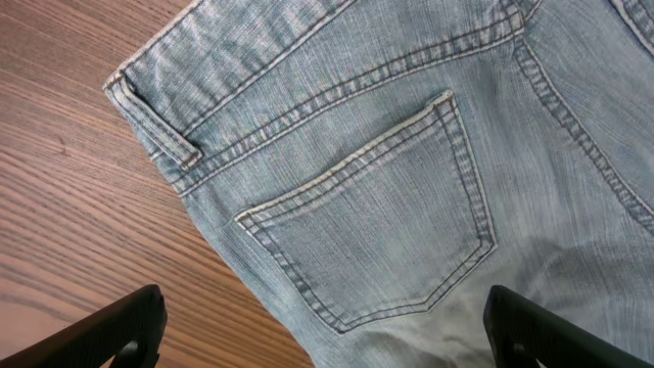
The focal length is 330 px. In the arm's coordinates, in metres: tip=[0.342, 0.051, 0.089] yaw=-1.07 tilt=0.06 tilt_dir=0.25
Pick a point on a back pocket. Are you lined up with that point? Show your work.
Back pocket: pixel (375, 235)
Where the gripper would land: (323, 176)
Error right in the picture: about 0.033 m
Error up in the picture: about -0.040 m
Picture right, in the arm's axes = (cos(yaw), sin(yaw)) = (cos(-1.07), sin(-1.07)) = (0.480, -0.877)
Picture up, in the arm's axes = (-sin(yaw), cos(yaw)) = (0.877, 0.480)
Move = error right * picture right + error up * picture up = 0.033 * (0.480, -0.877) + (-0.040) * (0.877, 0.480) = (-0.019, -0.048) m
Target = tip + move = (0.342, 0.051) + (-0.019, -0.048) = (0.323, 0.003) m
Length of the move = sqrt((-0.019)^2 + (-0.048)^2) = 0.052 m
Lined up (within 0.02 m)? 0.052 >= 0.02, so no
